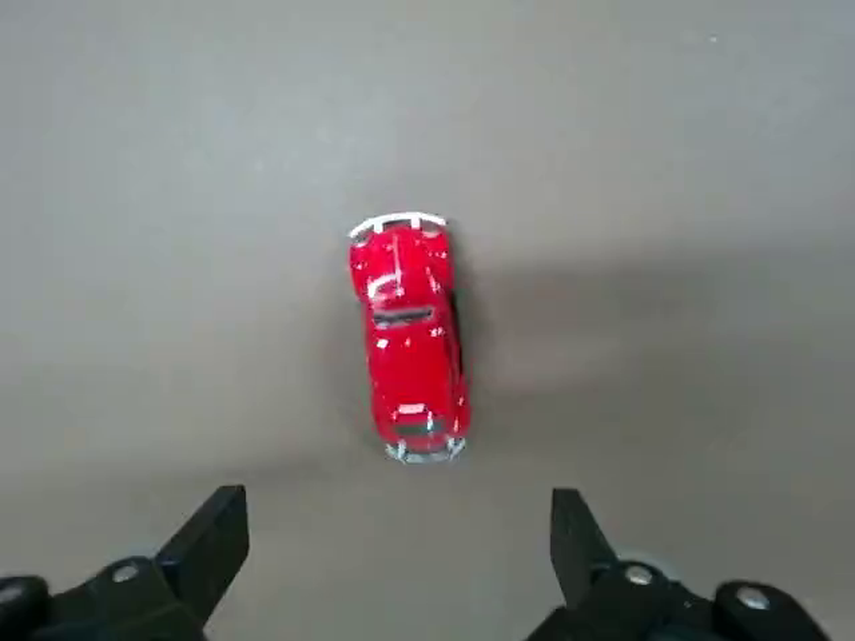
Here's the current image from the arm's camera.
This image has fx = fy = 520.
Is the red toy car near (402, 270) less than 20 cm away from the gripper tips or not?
Yes

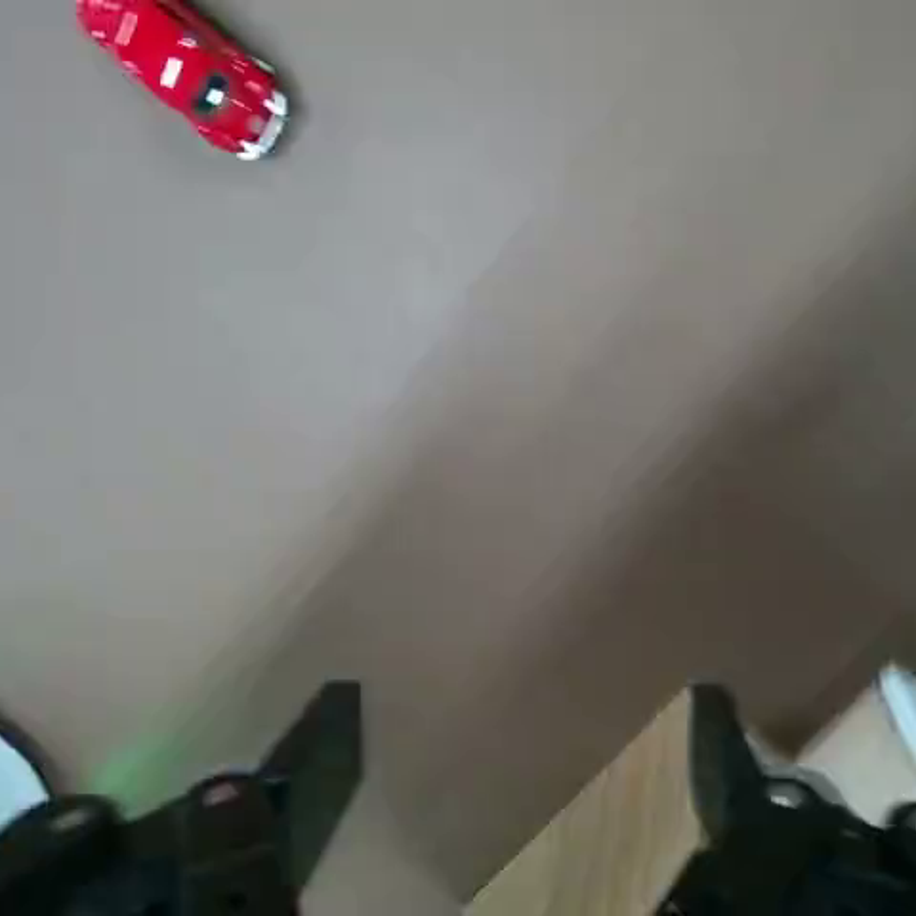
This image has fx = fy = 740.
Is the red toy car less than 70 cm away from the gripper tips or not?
Yes

